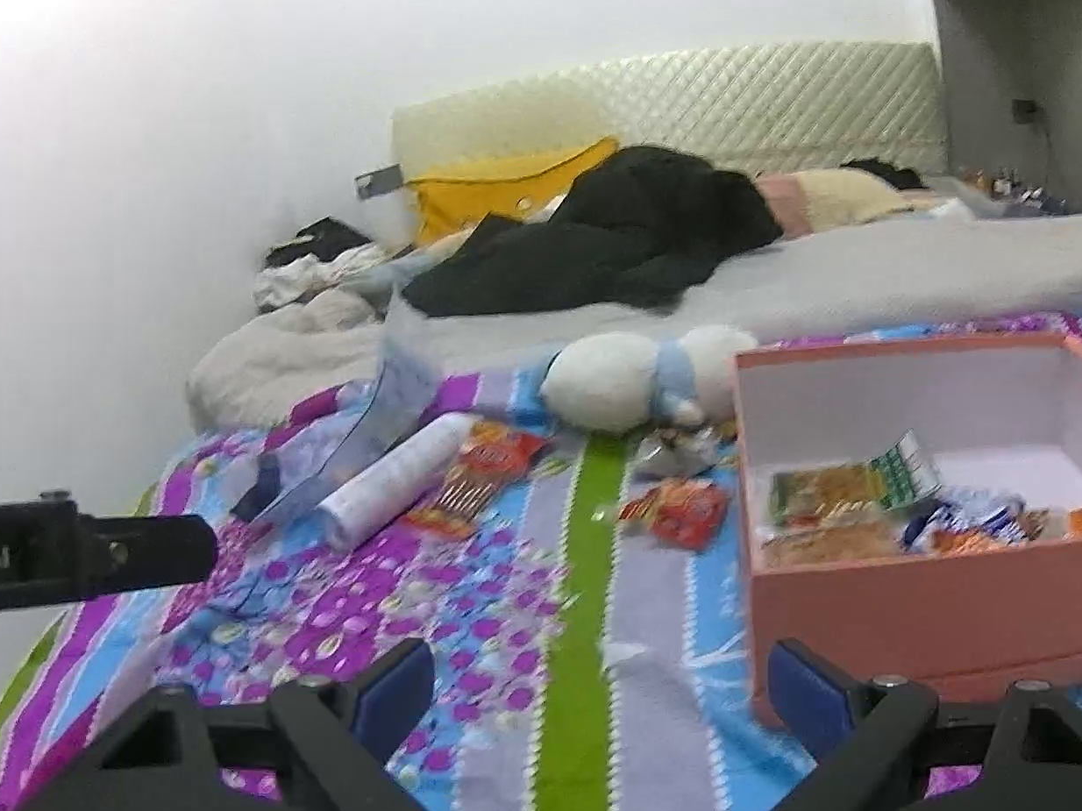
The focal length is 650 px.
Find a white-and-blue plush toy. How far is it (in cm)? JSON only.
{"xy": [617, 380], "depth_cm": 64.1}
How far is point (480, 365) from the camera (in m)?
0.821
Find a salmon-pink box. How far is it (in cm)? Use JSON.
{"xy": [1041, 419], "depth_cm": 52.4}
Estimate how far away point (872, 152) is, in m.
1.757
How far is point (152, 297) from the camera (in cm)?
130.1
